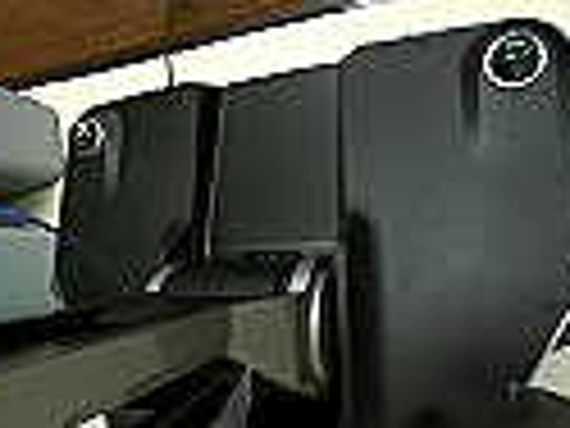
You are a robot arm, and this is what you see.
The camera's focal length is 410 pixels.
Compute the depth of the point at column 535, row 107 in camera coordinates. 37.6 centimetres
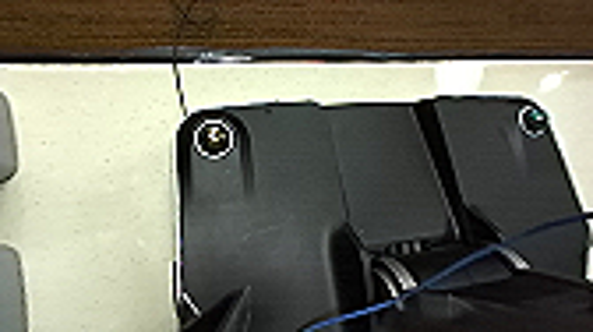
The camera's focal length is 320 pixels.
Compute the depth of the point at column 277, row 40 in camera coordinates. 80.6 centimetres
